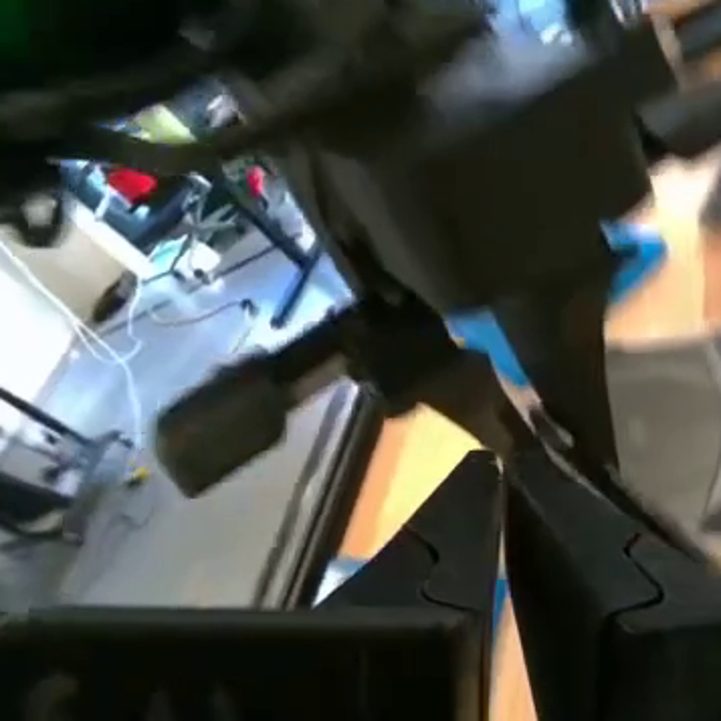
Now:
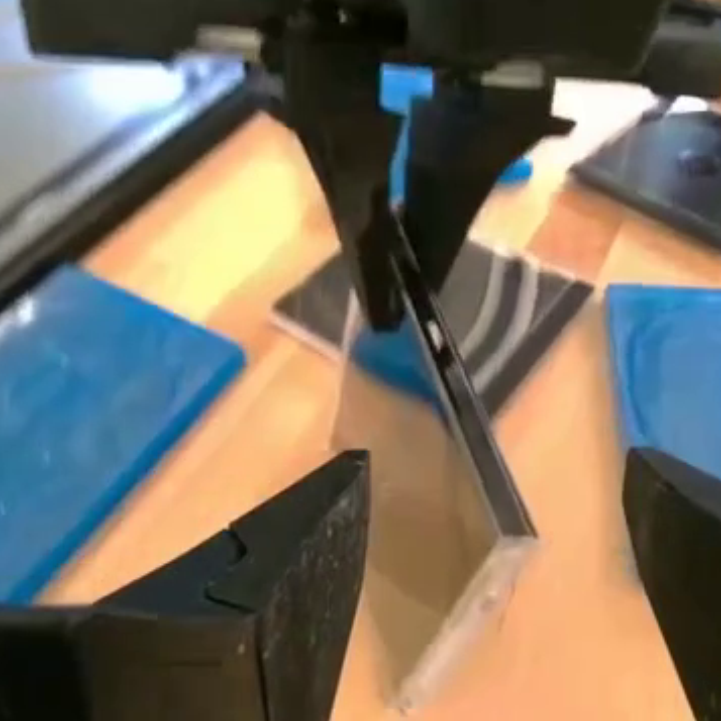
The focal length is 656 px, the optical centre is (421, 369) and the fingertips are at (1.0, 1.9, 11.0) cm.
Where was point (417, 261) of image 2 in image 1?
[571, 436]
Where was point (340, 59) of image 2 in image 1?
[406, 334]
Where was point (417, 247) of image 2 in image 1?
[565, 423]
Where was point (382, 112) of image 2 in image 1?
[466, 347]
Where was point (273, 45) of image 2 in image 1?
[352, 357]
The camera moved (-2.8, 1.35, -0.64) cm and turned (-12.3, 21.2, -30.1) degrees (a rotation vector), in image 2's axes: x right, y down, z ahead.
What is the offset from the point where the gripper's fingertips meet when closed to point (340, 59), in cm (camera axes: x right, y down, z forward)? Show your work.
Same point in image 1: (406, 334)
Lens distortion: small
Without the rotation = (406, 334) rotated by (12.3, -21.2, 30.1) degrees = (217, 115)
Parallax in x = 217 - 340 = -123 px
Pixels from centre = 217 - 421 = -204 px
Depth = (focal length · move right - pixels from centre · move ahead) / parallax = (656 · (-2.8) - (-204) · (-0.64)) / (-123) = (-1836.8 - 130.56) / (-123) = -1967.36 / (-123) = 16.0 cm
Right of the camera = (x - centre x) · depth / focal length = (340 - 421) · 16.0 / 656 = -2.0 cm
Down from the camera = (y - centre y) · depth / focal length = (59 - 369) · 16.0 / 656 = -7.6 cm
Offset = (right, down, depth) - fingertips = (-2.0, -7.6, 16.0) - (1.0, 1.9, 11.0) = (-3.0, -9.5, 5.0) cm
Between the fingers? no
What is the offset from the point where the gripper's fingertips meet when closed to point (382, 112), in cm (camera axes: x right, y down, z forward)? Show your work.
Same point in image 1: (466, 347)
Lens distortion: small
Without the rotation = (466, 347) rotated by (12.3, -21.2, 30.1) degrees = (270, 166)
Parallax in x = 270 - 382 = -112 px
Pixels from centre = 270 - 421 = -151 px
Depth = (focal length · move right - pixels from centre · move ahead) / parallax = (656 · (-2.8) - (-151) · (-0.64)) / (-112) = (-1836.8 - 96.64) / (-112) = -1933.44 / (-112) = 17.3 cm
Right of the camera = (x - centre x) · depth / focal length = (382 - 421) · 17.3 / 656 = -1.0 cm
Down from the camera = (y - centre y) · depth / focal length = (112 - 369) · 17.3 / 656 = -6.8 cm
Offset = (right, down, depth) - fingertips = (-1.0, -6.8, 17.3) - (1.0, 1.9, 11.0) = (-2.0, -8.7, 6.3) cm
Between the fingers? no
